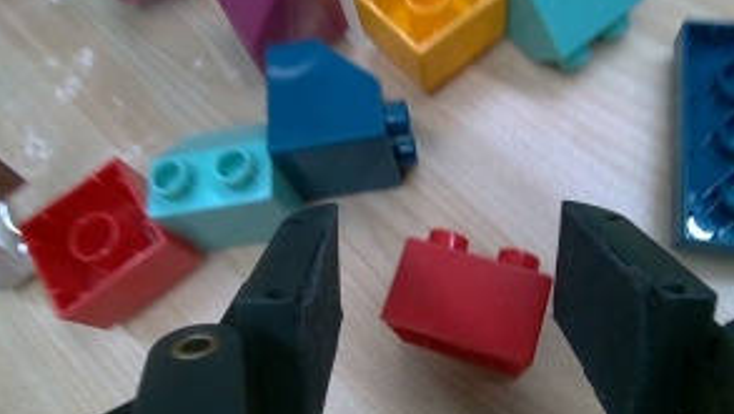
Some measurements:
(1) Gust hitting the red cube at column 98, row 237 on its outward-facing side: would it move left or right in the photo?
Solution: right
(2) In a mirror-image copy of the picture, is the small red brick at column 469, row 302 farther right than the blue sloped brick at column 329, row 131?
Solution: no
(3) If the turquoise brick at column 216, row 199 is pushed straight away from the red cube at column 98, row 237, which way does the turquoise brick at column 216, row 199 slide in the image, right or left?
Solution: right
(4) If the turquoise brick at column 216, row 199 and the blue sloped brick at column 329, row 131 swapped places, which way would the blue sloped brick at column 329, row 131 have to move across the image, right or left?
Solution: left
